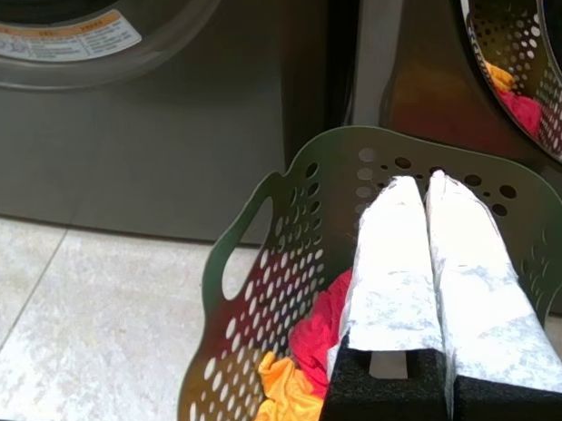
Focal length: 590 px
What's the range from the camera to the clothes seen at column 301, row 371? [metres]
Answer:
0.65 metres, roughly.
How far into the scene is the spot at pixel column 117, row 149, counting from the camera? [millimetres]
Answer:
It's roughly 749 millimetres from the lens.
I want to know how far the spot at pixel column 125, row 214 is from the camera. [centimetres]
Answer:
Close to 86 centimetres.
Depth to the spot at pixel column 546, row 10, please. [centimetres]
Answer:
Roughly 44 centimetres from the viewpoint.
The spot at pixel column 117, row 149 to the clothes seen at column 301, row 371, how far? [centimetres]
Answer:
Straight line: 34 centimetres.
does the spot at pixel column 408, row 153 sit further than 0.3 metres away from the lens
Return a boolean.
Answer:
True
